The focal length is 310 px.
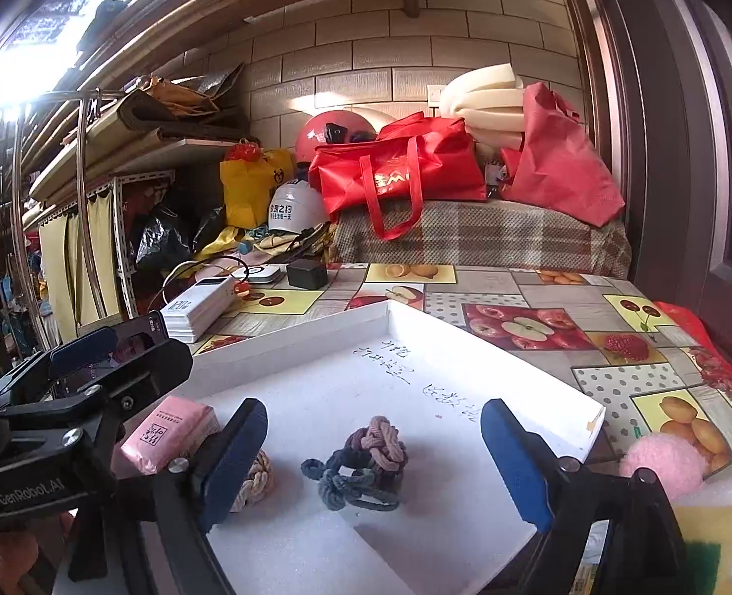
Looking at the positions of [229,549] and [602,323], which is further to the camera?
[602,323]

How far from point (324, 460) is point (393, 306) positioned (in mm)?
193

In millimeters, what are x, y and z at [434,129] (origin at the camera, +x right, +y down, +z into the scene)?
(155, -390, 619)

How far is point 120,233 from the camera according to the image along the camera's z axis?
30.05 inches

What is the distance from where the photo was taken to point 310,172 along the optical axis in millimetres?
709

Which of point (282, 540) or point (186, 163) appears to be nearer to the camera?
point (282, 540)

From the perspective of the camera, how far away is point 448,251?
2.222ft

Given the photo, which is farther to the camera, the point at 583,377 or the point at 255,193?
the point at 255,193

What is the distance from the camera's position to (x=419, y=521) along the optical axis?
0.448 feet

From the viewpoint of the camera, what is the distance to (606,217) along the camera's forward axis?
1.613 ft

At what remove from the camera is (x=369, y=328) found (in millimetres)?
334

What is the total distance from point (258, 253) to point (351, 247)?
268 mm

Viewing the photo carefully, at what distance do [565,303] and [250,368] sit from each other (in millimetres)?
442

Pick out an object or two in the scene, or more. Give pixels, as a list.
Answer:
- fluffy pink ball [667, 466]
- purple-grey knotted hair tie [365, 461]
- yellow-and-green sponge [714, 533]

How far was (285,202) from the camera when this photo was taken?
0.814 m

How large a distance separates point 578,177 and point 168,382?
29.00 inches

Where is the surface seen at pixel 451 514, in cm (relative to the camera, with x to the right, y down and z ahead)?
(4.9, 12.4, 13.9)

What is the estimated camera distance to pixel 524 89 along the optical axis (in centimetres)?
52.6
